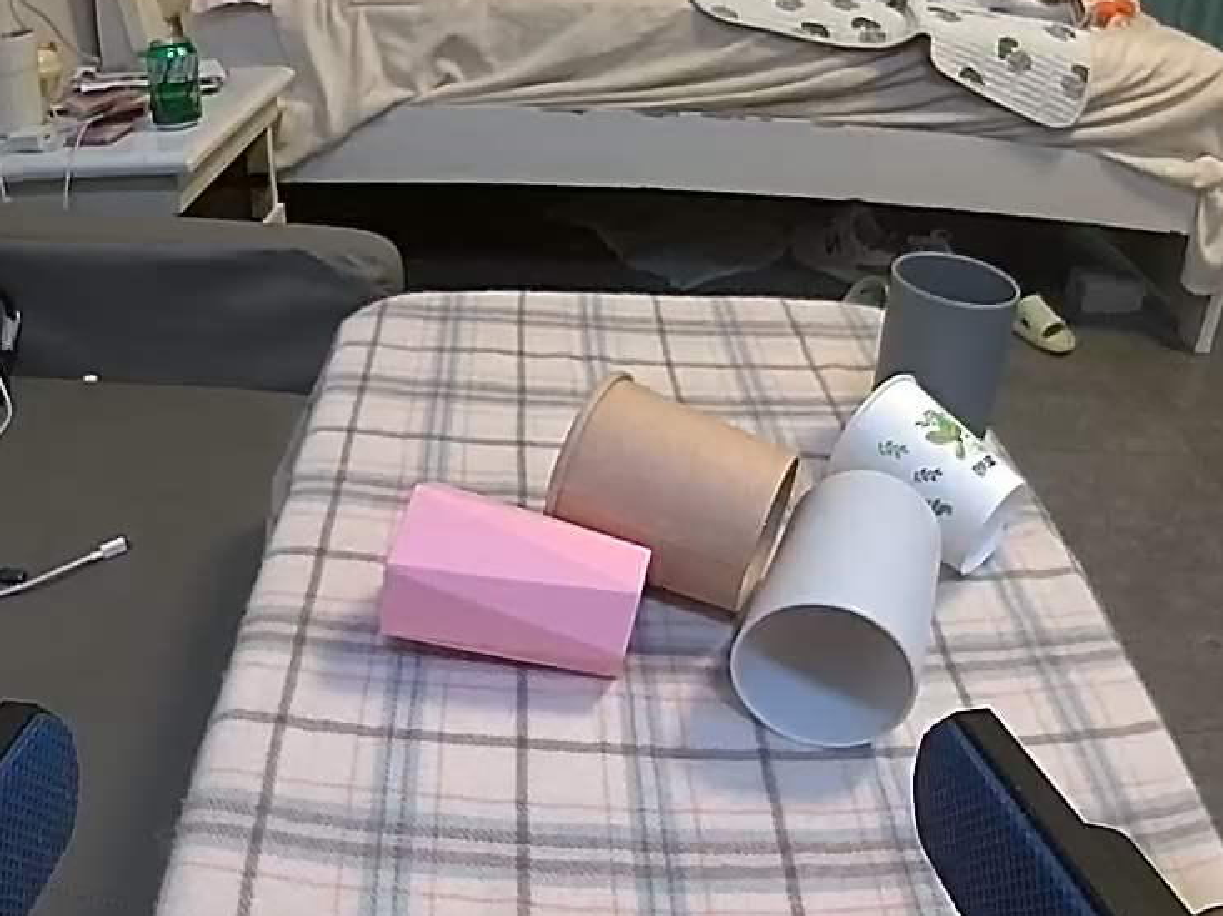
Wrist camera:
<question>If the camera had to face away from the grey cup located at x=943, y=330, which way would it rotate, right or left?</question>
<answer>left</answer>
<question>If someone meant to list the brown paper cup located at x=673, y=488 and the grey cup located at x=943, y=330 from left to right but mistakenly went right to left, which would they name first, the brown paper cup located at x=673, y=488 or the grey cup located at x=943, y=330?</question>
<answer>the grey cup</answer>
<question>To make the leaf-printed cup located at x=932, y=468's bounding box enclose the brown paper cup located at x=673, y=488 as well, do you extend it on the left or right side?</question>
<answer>left</answer>
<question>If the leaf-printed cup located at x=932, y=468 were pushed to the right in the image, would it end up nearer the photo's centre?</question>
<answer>no</answer>
